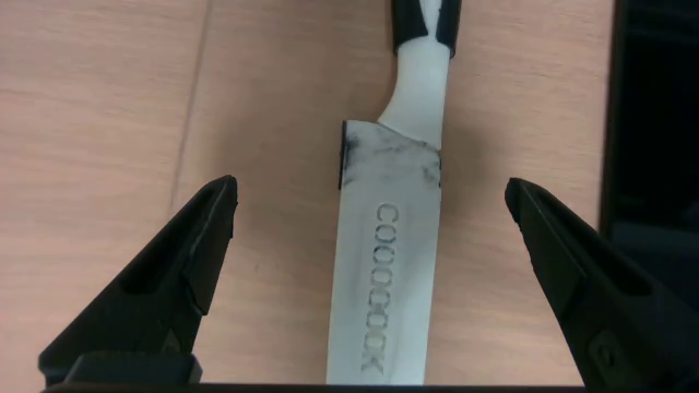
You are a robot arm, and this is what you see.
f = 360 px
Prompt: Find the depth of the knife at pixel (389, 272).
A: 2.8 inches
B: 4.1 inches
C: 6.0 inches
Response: C

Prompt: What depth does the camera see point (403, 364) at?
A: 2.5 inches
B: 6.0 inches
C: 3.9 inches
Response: B

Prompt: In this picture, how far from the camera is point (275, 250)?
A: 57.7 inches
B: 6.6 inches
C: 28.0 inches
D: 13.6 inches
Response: B

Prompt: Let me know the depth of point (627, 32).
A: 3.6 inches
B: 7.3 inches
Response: B

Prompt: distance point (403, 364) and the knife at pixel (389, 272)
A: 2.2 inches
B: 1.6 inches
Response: B

